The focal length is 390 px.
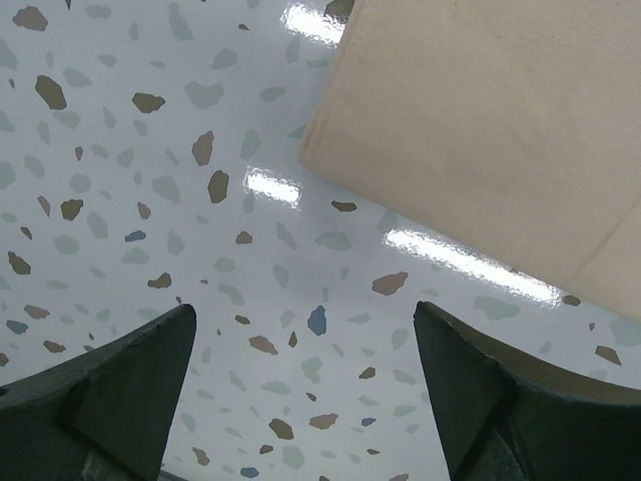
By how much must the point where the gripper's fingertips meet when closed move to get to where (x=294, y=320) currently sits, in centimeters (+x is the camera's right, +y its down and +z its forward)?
(-1.3, 2.5, 10.4)

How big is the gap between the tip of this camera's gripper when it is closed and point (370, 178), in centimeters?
9.3

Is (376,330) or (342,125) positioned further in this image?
(376,330)

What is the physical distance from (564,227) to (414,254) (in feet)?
0.257

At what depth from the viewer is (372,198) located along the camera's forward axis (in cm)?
21.6

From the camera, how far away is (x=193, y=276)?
10.02 inches

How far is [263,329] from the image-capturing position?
10.19 inches

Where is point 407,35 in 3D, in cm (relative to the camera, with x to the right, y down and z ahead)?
(3.8, -10.0, 18.5)

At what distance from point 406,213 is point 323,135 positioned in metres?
0.062

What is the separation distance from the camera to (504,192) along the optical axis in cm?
20.2

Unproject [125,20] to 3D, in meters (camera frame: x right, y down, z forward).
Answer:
(-0.108, -0.119, 0.207)

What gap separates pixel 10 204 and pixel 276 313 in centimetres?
19.5

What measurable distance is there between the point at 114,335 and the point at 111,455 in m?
0.223

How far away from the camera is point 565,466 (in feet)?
0.200

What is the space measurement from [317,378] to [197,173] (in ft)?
0.505

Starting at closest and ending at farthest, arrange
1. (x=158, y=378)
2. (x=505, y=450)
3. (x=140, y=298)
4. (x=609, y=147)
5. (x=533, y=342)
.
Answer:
1. (x=505, y=450)
2. (x=158, y=378)
3. (x=609, y=147)
4. (x=533, y=342)
5. (x=140, y=298)

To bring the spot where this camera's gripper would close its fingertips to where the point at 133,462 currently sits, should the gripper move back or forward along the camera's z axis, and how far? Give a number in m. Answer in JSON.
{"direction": "back", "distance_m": 0.049}

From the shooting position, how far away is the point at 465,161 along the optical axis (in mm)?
200

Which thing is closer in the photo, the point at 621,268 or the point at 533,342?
the point at 621,268

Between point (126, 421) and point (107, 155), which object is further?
point (107, 155)

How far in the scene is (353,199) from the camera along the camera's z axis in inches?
8.58

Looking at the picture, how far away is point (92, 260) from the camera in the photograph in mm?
264

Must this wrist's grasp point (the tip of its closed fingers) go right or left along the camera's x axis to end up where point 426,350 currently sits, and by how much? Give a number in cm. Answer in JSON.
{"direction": "right", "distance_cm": 4.2}

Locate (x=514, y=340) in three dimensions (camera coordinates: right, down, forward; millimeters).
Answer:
(111, 57, 229)

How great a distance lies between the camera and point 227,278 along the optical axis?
25.0cm

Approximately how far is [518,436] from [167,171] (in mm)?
221

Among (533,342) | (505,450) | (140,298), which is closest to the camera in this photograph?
(505,450)
